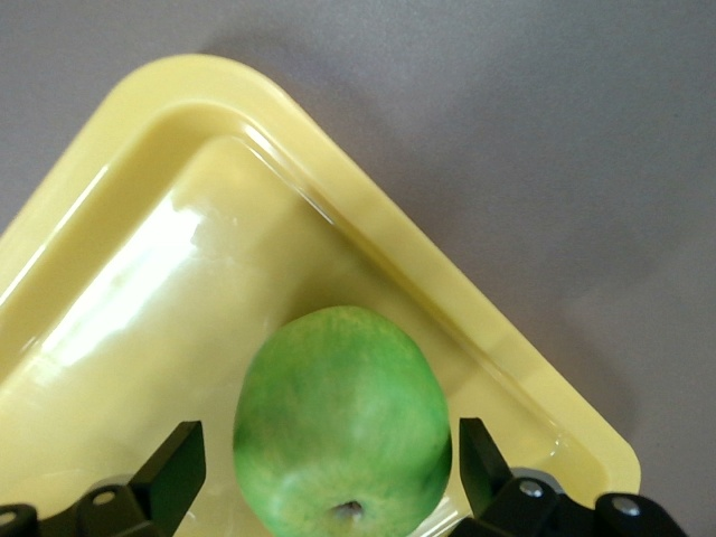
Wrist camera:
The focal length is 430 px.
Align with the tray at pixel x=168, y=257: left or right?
Pretty sure it's left.
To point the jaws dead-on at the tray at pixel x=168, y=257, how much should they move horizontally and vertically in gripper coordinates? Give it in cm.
It's 6.5 cm to the left and 6.3 cm up.
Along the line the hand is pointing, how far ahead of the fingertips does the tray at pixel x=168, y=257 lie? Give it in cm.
It's 1.6 cm.
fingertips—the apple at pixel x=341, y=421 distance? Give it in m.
I estimate 0.044 m.
